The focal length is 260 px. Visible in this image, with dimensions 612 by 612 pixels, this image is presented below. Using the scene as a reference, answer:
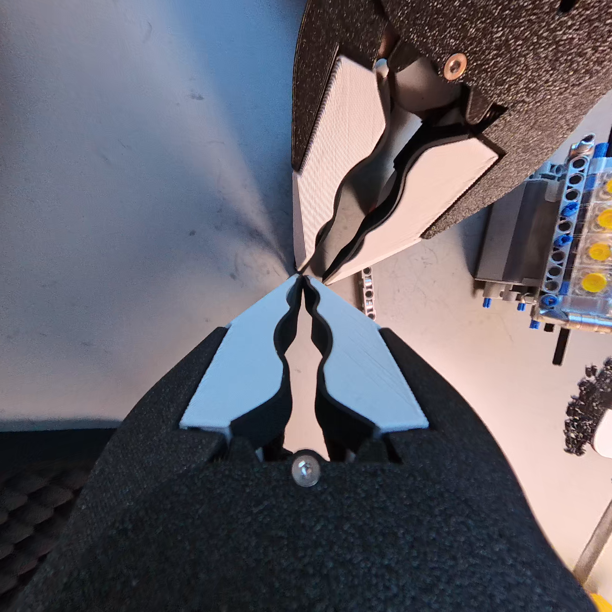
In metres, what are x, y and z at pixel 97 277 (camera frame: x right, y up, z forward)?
(-0.121, 0.017, 0.148)

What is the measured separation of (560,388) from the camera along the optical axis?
23.6cm

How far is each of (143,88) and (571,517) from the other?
525 millimetres

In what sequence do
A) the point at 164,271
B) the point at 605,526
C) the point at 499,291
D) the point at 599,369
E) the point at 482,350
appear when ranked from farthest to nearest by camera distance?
the point at 605,526, the point at 599,369, the point at 482,350, the point at 499,291, the point at 164,271

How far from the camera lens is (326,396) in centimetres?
7.2

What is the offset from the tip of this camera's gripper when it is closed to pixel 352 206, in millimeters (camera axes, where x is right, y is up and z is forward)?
(30, 51, 15)

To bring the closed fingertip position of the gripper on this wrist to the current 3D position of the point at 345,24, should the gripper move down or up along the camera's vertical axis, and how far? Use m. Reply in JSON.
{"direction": "up", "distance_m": 0.070}

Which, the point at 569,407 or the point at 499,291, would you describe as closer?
the point at 499,291

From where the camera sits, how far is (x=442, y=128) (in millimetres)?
100

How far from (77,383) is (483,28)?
0.242 m

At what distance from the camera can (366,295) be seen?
0.179 metres

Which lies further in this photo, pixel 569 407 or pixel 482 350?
pixel 569 407

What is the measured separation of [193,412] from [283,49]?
0.188 metres

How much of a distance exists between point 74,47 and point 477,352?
1.033 feet

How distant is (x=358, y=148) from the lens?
100 millimetres

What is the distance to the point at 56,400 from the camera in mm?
157

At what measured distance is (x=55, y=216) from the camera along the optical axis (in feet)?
0.456

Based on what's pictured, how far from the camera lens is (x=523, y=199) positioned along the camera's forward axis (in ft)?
0.526

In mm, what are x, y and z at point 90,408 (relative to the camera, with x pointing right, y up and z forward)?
(-136, -65, 162)

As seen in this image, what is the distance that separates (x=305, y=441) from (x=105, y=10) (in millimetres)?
277

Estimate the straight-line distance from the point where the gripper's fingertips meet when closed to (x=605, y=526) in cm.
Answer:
45.4

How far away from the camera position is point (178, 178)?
0.481 ft

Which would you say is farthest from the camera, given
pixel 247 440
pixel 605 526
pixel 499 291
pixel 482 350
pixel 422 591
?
pixel 605 526

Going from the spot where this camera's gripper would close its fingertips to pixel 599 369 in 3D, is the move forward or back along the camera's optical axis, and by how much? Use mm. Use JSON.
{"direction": "forward", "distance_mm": 86}

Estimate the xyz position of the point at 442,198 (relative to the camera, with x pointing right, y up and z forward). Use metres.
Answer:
(0.057, 0.045, 0.106)

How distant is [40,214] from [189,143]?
88 mm

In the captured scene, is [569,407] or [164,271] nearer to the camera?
[164,271]
